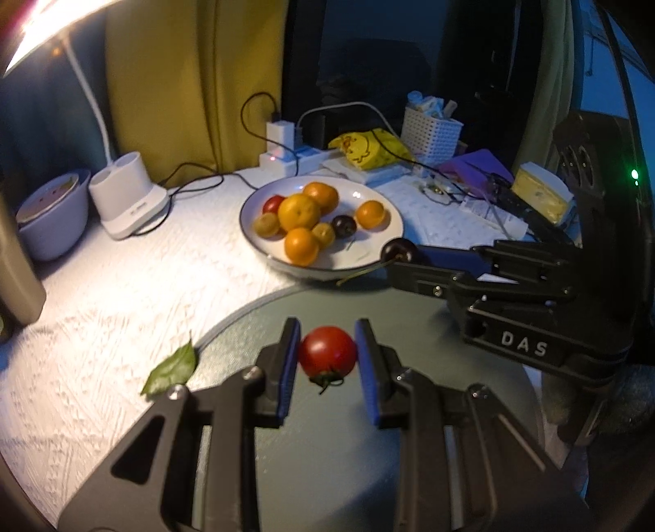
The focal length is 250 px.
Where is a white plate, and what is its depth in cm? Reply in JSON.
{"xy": [355, 196], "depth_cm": 31.9}
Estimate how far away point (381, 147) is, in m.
0.356
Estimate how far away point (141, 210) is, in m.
0.259
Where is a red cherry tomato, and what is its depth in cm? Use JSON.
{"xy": [328, 353], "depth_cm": 10.1}
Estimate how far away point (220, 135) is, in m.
0.333
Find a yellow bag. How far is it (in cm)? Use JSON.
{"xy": [373, 149], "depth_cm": 35.7}
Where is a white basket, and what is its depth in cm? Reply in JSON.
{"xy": [430, 131], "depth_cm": 40.3}
